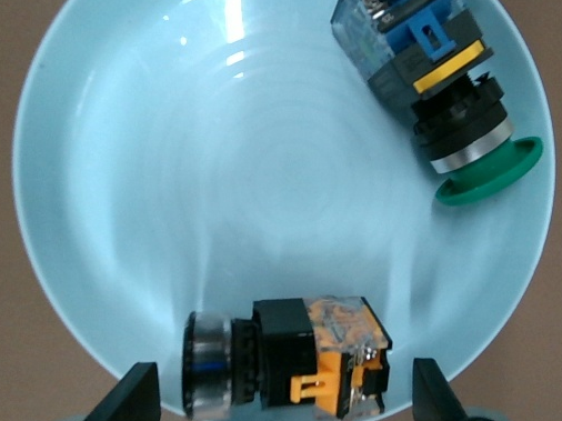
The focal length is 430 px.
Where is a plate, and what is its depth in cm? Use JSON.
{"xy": [209, 162], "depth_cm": 16.1}
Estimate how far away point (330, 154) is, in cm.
16.3
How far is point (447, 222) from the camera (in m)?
0.167
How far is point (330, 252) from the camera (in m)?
0.168
